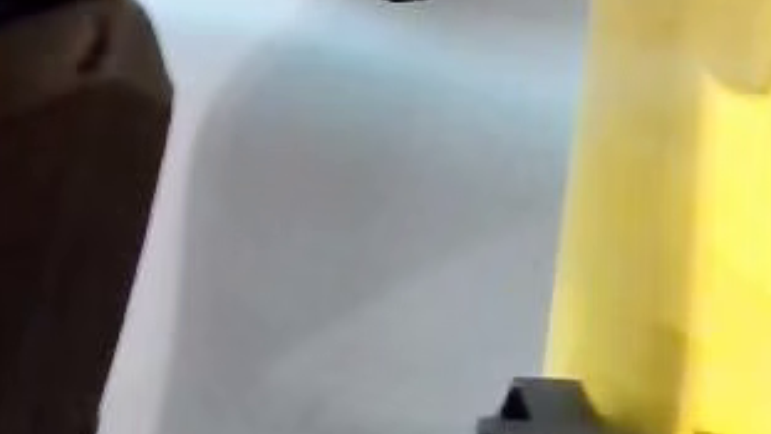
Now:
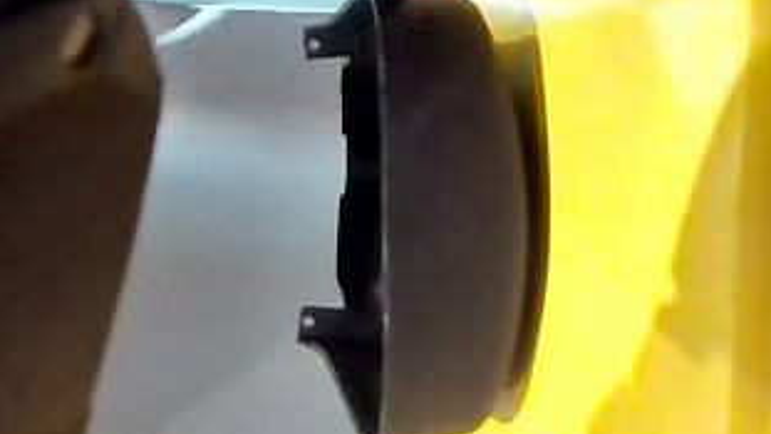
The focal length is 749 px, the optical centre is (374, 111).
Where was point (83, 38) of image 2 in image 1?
on the gripper
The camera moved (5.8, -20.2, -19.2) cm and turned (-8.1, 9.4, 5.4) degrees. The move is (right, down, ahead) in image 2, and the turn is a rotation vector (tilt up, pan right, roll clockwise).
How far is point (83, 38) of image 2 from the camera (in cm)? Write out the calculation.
Match in image 1: it moves with the camera, so can't triangulate
Depth by eye ≈ 6.0 cm
